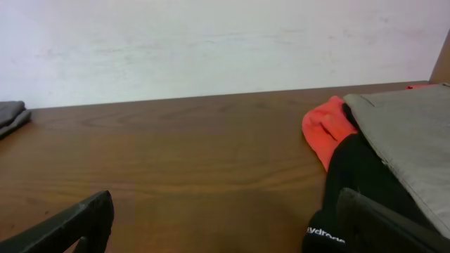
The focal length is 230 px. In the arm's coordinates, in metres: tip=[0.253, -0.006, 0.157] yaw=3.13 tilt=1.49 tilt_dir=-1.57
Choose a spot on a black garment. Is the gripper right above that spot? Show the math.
Black garment: pixel (358, 172)
Going straight down, the gripper lands: below the image
Gap right in the image ≈ 0.178 m
Gap up in the image ≈ 0.187 m
Image right, in the arm's axes = (cos(yaw), sin(yaw)) = (cos(3.13), sin(3.13)) = (-1.000, 0.012)
Image up, in the arm's axes = (-sin(yaw), cos(yaw)) = (-0.012, -1.000)
Move = gap right · image right + gap up · image up = 0.178 · (-1.000, 0.012) + 0.187 · (-0.012, -1.000) = (-0.180, -0.185) m
Target = tip + move = (0.253, -0.006) + (-0.180, -0.185) = (0.073, -0.191) m
Distance to move = √((-0.180)² + (-0.185)²) = 0.258 m
Lined up (within 0.02 m)? 0.258 ≥ 0.02, so no
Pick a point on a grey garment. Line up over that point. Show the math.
Grey garment: pixel (402, 118)
Going straight down, the gripper lands: below the image
Gap right in the image ≈ 0.304 m
Gap up in the image ≈ 0.294 m
Image right, in the arm's axes = (cos(yaw), sin(yaw)) = (cos(3.13), sin(3.13)) = (-1.000, 0.012)
Image up, in the arm's axes = (-sin(yaw), cos(yaw)) = (-0.012, -1.000)
Move = gap right · image right + gap up · image up = 0.304 · (-1.000, 0.012) + 0.294 · (-0.012, -1.000) = (-0.308, -0.290) m
Target = tip + move = (0.253, -0.006) + (-0.308, -0.290) = (-0.055, -0.296) m
Distance to move = √((-0.308)² + (-0.290)²) = 0.423 m
Lined up to begin with (within 0.02 m)? 0.423 ≥ 0.02, so no
